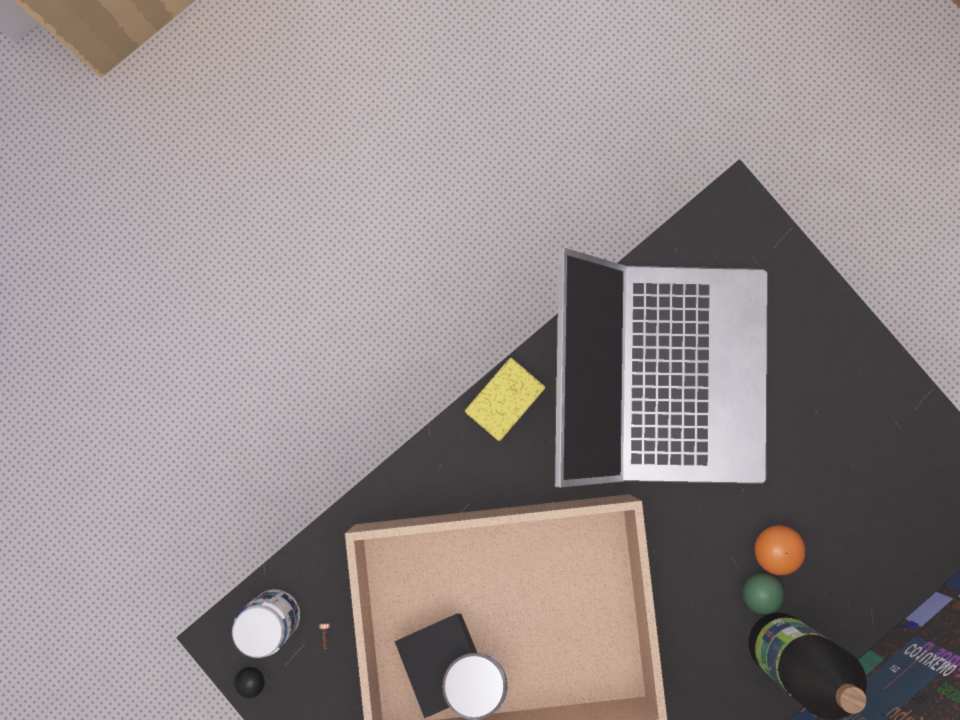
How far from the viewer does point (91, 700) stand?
7.221 ft

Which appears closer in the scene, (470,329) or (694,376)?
(694,376)

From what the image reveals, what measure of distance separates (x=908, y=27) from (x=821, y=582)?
51.40 inches

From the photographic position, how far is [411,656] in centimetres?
149.3

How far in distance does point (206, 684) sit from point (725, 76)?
1.65m

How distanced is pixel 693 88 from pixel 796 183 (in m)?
0.29

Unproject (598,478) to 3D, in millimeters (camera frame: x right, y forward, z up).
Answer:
(164, 1494, -164)

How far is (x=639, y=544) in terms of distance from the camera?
1.45 meters

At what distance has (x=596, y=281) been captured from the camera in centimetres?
149.3

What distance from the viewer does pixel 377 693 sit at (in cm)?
152.6

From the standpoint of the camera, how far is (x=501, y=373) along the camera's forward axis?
1548mm

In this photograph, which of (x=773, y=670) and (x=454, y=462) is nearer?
(x=773, y=670)

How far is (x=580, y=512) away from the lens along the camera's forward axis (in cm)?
145.1

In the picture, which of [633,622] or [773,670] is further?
[633,622]

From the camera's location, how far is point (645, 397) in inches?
61.65

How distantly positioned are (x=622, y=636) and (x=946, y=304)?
1146mm

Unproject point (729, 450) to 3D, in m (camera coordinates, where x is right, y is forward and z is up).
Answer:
(0.360, 1.563, -0.131)
